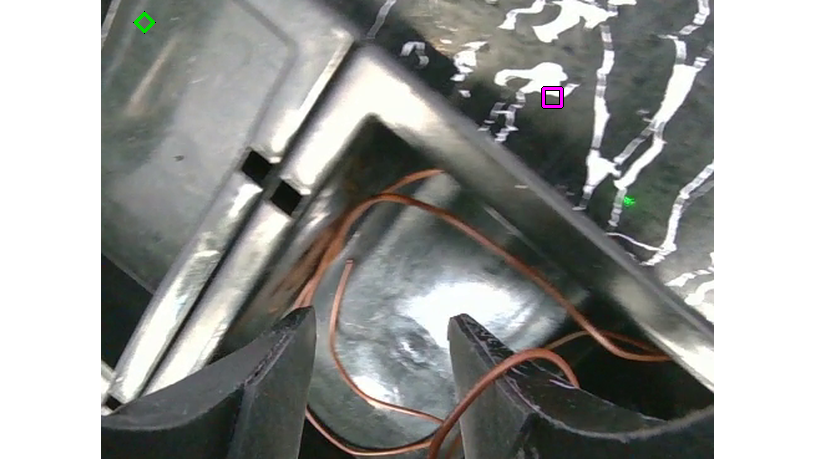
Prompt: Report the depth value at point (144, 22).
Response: 0.181 meters.

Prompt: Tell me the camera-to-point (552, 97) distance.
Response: 0.161 meters.

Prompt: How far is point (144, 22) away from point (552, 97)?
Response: 0.150 meters.

